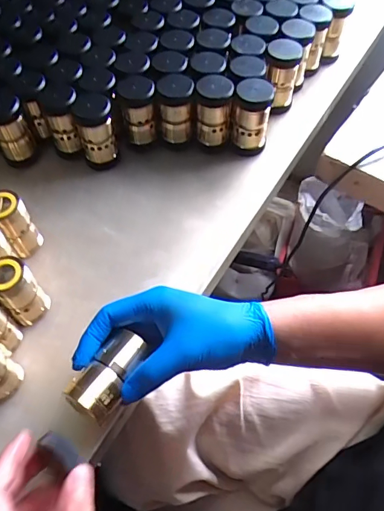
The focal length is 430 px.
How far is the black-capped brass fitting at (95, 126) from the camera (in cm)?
51.2
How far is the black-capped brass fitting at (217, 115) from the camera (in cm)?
51.0
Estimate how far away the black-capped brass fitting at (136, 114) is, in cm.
52.2
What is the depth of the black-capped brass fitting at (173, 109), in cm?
51.7
